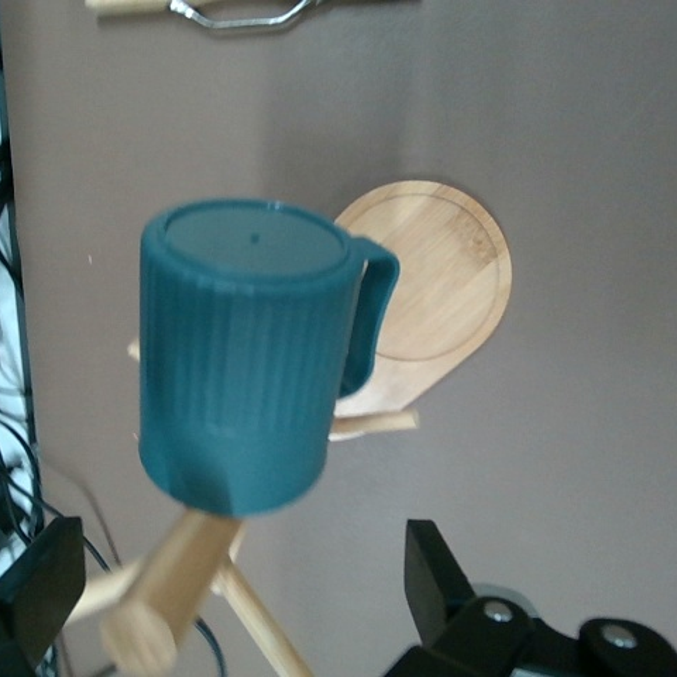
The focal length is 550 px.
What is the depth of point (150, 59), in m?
0.411
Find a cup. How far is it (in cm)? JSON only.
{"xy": [263, 302], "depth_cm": 16.1}
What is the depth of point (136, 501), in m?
0.489
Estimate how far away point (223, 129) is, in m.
0.411
